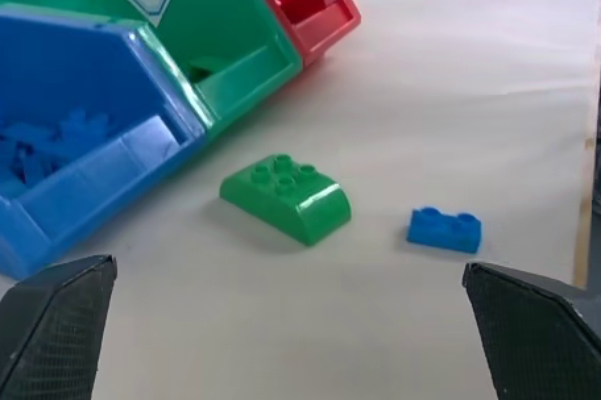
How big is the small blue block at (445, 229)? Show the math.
True span ≈ 3.1 cm
Opposite edges: (410, 223), (480, 235)
Apparent span = sqrt((480 - 410)^2 + (235 - 223)^2) = 71 px
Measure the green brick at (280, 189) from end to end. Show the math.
True span ≈ 5.7 cm
Opposite edges: (244, 169), (343, 224)
Apparent span = sqrt((343 - 244)^2 + (224 - 169)^2) = 113 px
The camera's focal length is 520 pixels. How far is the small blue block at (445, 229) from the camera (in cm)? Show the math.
Depth = focal length * true span / apparent span = 520 * 3.1 / 71 = 22.7 cm
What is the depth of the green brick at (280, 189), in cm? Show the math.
Depth = focal length * true span / apparent span = 520 * 5.7 / 113 = 26.2 cm
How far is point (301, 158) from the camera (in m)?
0.309
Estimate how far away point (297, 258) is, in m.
0.238
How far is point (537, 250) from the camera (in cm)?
23.4
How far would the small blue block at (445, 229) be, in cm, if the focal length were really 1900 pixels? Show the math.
Depth = focal length * true span / apparent span = 1900 * 3.1 / 71 = 83.0 cm
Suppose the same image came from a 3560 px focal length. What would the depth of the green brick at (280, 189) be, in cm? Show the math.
Depth = focal length * true span / apparent span = 3560 * 5.7 / 113 = 179.6 cm
